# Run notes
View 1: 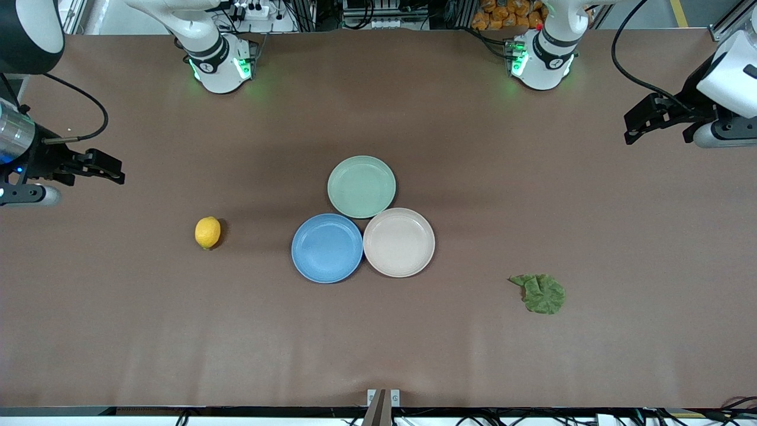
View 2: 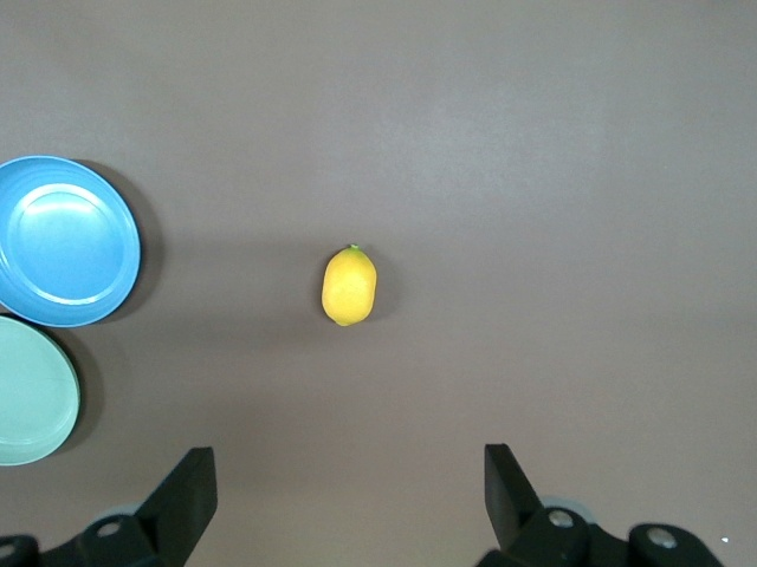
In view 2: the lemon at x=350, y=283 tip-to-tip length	8.8 cm
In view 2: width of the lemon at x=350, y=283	6.0 cm
